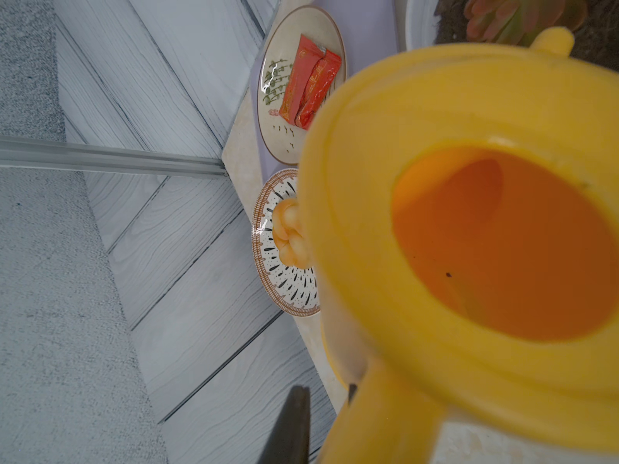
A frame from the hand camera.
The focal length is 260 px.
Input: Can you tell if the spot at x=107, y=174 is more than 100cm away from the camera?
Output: No.
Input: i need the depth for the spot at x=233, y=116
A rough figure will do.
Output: Its depth is about 55cm.
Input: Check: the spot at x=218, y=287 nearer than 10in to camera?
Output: No.
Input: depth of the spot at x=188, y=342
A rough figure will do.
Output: Somewhere near 40cm.
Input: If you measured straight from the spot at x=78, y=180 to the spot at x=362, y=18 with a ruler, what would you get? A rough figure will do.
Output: 50cm or so.
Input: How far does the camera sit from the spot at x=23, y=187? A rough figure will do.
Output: Somewhere near 42cm.
